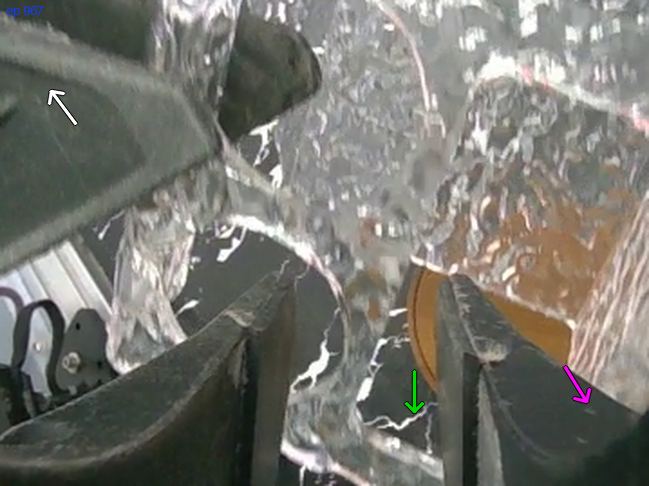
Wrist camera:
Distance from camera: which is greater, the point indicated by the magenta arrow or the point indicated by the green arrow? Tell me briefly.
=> Farther: the point indicated by the green arrow
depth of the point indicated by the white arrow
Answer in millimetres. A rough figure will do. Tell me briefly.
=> 128 millimeters.
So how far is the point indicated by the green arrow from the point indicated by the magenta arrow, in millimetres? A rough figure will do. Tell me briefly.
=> Around 334 millimeters.
